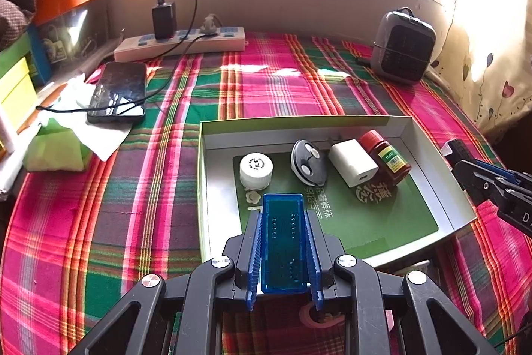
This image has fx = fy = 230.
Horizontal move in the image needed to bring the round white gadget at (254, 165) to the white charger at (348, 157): right.
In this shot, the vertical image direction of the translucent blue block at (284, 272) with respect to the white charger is down.
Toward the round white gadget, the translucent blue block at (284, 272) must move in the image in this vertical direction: up.
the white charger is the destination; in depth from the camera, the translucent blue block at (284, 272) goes farther
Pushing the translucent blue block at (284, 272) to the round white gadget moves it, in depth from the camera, farther
